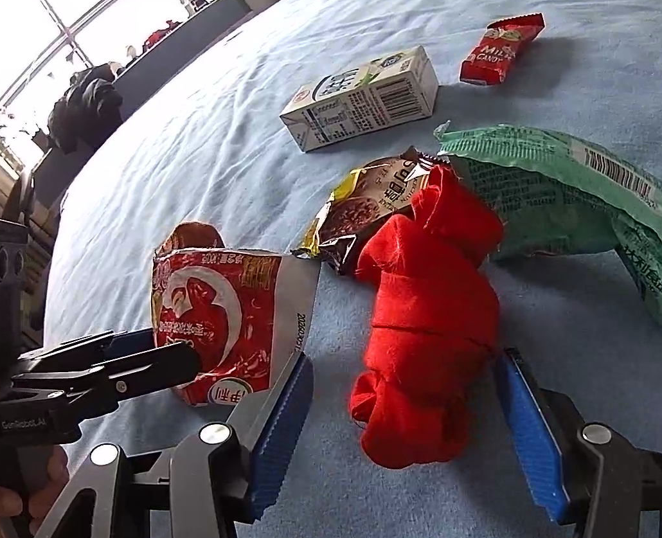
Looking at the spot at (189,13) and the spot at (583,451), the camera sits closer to the spot at (583,451).
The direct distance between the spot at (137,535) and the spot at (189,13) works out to 258cm.
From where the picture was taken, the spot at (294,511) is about 13cm away.
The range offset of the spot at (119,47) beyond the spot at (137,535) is 196cm.
